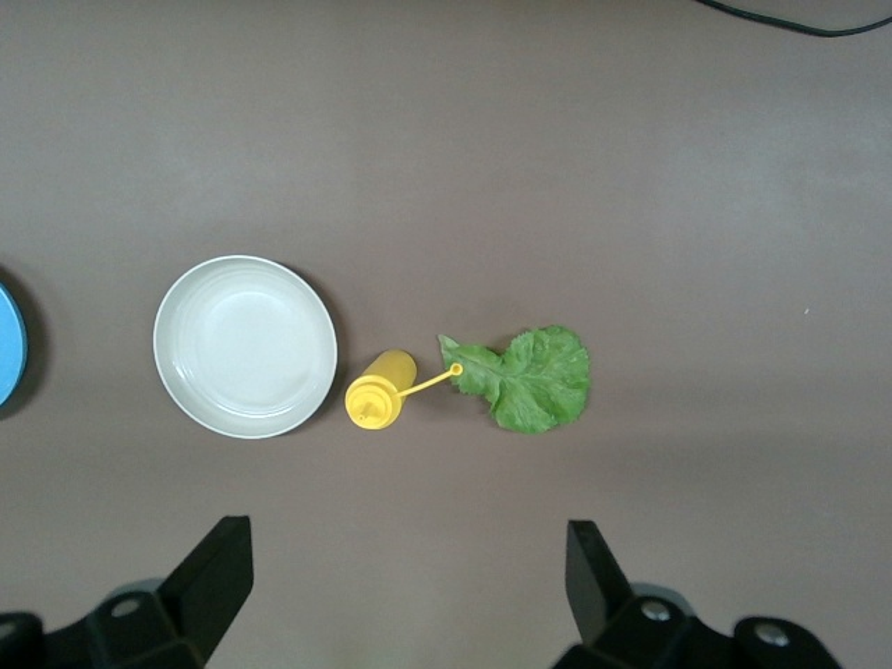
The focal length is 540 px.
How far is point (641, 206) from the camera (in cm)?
55.8
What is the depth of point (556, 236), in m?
0.57
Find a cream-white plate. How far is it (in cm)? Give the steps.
Location: (245, 344)
Endpoints: (154, 347), (336, 347)
Size in the image = 336 − 154 = 182 px
True size ≈ 19.6 cm
Depth = focal length × true size / size in the image = 540 × 19.6 / 182 = 58.2 cm
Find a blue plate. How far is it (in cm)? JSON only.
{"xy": [14, 340], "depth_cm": 57.9}
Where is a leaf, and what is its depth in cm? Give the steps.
Location: (534, 383)
Endpoints: (457, 386), (589, 376)
Size in the image = √((589 − 457)² + (386 − 376)²) = 132 px
True size ≈ 14.3 cm
Depth = focal length × true size / size in the image = 540 × 14.3 / 132 = 58.5 cm
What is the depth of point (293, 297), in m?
0.57
